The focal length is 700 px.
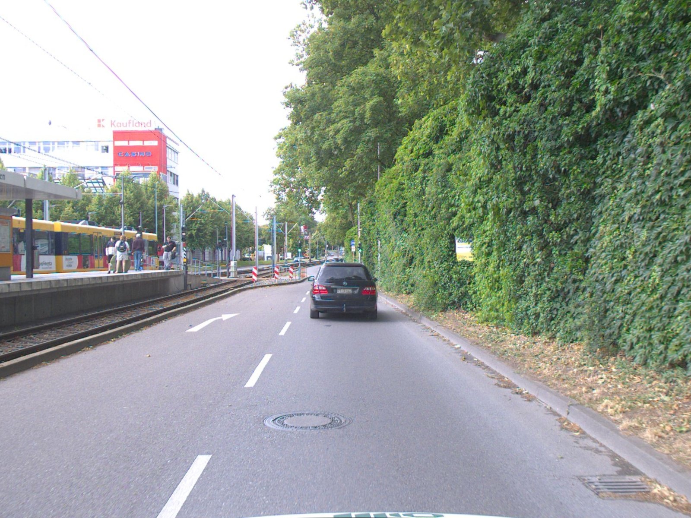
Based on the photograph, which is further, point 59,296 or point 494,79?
point 59,296

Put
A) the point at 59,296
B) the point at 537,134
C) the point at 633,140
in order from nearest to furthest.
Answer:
1. the point at 633,140
2. the point at 537,134
3. the point at 59,296

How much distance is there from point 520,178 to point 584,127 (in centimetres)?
192

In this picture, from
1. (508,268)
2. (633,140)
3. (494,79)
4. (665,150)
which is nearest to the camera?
(665,150)

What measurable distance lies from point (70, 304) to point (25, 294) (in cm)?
475

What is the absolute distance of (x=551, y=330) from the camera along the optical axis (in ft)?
35.8

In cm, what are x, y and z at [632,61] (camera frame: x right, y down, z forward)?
(326, -214, 788)

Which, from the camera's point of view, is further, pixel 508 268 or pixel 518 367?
pixel 508 268

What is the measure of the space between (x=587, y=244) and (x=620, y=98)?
2.43m

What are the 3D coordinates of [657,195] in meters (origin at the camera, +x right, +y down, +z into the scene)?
(3.44, -0.66, 7.67)

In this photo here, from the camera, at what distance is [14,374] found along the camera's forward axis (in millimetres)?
9131

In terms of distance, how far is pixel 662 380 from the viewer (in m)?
7.29

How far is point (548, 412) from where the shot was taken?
7197 millimetres

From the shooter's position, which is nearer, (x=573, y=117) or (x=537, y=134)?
(x=573, y=117)

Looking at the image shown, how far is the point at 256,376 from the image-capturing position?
30.4 ft

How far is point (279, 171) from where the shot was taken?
49888mm

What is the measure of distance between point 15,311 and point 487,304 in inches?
466

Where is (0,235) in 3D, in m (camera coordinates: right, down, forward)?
(-9.40, -0.62, 19.10)

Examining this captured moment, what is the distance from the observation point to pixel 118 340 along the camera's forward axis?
13311mm

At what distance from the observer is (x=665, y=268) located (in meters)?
7.56

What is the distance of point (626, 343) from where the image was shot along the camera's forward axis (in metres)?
8.41

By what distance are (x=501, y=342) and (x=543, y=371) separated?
285 cm

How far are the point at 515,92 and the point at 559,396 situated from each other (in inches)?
194
